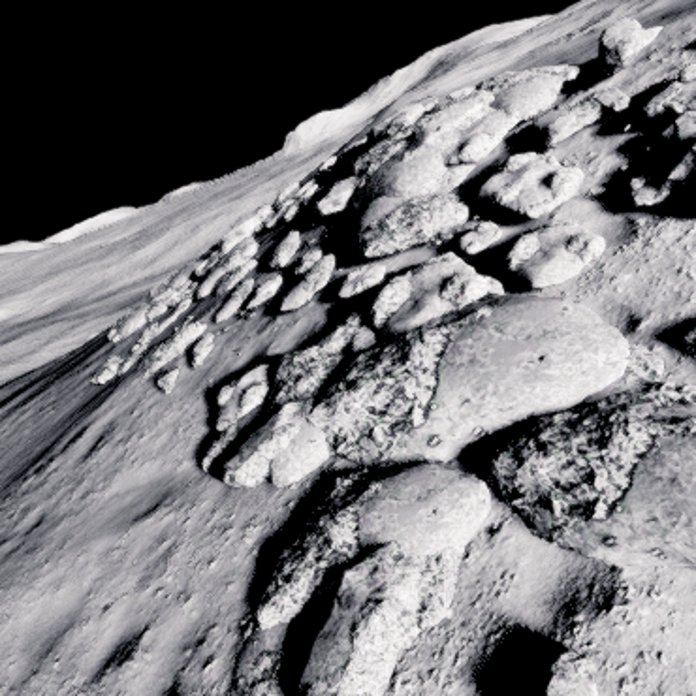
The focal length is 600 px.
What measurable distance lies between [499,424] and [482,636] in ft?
5.33

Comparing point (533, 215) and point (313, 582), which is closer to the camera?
point (313, 582)

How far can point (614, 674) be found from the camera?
338 cm

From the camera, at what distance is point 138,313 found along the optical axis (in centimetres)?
1670

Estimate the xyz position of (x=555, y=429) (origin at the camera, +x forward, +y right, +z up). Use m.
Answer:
(4.45, 1.50, -0.59)

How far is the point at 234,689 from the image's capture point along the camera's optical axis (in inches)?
176

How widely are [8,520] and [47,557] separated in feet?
8.27

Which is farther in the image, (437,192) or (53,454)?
(53,454)

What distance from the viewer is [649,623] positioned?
11.4ft

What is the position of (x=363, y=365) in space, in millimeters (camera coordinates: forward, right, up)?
(6110, 153, -171)

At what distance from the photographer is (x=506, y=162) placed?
25.4 ft

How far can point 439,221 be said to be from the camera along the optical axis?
25.5 feet

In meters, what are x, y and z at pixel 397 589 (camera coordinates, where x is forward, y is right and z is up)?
(4.18, 0.33, -1.65)

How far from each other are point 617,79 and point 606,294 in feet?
15.9

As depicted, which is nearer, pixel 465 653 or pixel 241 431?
pixel 465 653

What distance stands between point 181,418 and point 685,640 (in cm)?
682

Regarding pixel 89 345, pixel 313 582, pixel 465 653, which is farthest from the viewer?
pixel 89 345

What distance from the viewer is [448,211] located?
7.75 m

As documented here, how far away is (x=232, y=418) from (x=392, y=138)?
21.9 feet

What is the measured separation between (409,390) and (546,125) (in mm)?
4851

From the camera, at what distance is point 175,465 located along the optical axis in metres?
7.73

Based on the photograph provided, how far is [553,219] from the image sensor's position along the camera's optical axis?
6.90 metres

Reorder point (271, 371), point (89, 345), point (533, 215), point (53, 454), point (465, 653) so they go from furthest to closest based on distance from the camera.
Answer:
1. point (89, 345)
2. point (53, 454)
3. point (271, 371)
4. point (533, 215)
5. point (465, 653)
